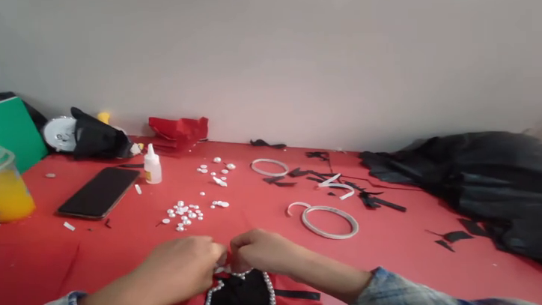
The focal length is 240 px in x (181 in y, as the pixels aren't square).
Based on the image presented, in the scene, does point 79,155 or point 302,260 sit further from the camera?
point 79,155

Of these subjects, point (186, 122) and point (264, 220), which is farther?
point (186, 122)

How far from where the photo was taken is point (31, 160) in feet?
1.208

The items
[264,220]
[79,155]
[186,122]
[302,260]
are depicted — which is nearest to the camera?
[302,260]

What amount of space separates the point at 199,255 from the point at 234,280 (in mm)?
98

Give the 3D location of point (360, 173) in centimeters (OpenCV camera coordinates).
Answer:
(20.0, 7.2, 62.1)

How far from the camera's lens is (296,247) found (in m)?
0.219

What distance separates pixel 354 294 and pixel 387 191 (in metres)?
0.403

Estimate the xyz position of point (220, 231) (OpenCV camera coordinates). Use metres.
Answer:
(-0.070, 0.150, 0.320)

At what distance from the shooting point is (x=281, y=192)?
1.527ft

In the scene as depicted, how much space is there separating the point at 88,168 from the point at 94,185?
0.196ft

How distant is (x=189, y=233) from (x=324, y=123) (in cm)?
57.4

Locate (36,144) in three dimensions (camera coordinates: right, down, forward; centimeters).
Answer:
(-44.9, -3.3, 38.7)

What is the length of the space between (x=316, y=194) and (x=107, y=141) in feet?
1.470

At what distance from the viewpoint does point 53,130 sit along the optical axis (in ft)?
1.382

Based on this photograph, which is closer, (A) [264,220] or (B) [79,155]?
(A) [264,220]

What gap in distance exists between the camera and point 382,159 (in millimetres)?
696

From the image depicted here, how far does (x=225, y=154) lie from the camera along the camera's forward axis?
0.583 meters

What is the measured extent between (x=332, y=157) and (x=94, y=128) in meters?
0.573

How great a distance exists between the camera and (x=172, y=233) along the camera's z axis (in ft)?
0.970

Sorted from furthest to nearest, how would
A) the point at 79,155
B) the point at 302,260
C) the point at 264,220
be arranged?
the point at 79,155 > the point at 264,220 > the point at 302,260

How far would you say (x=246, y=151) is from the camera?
0.632m

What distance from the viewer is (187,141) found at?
1.990ft
